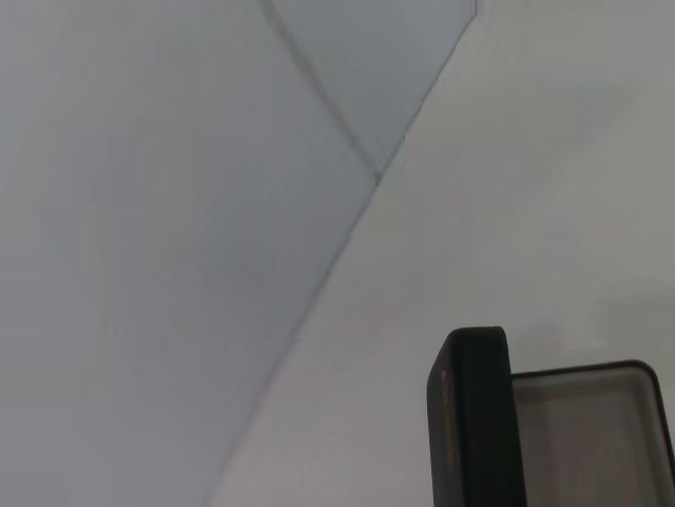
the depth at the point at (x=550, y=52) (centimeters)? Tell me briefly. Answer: Around 56.6 centimeters.
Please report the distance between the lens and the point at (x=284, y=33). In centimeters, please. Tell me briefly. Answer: 45.2 centimeters or so.
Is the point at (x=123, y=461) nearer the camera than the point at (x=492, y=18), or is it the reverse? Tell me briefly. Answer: Looks like the point at (x=123, y=461).
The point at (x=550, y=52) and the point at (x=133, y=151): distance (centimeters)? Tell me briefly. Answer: Roughly 37.8 centimeters.
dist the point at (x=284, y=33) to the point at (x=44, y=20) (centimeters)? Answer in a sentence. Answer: I get 16.8 centimeters.
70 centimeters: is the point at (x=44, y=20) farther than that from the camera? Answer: nope
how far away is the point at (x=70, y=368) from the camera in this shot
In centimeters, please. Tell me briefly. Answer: 37.3 centimeters, roughly.
